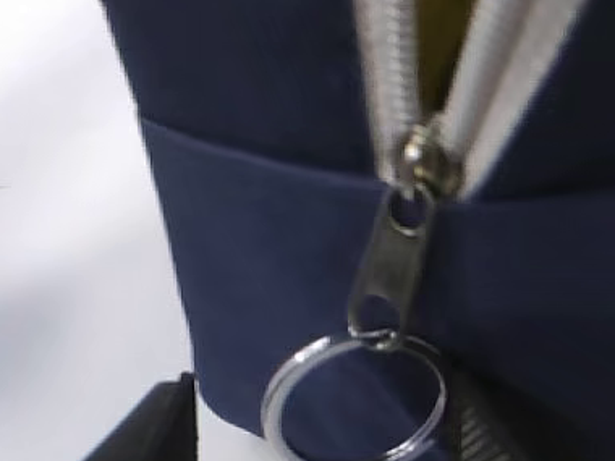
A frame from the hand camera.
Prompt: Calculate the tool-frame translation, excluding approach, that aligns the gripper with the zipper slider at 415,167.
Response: Right: 12 mm, then up: 44 mm

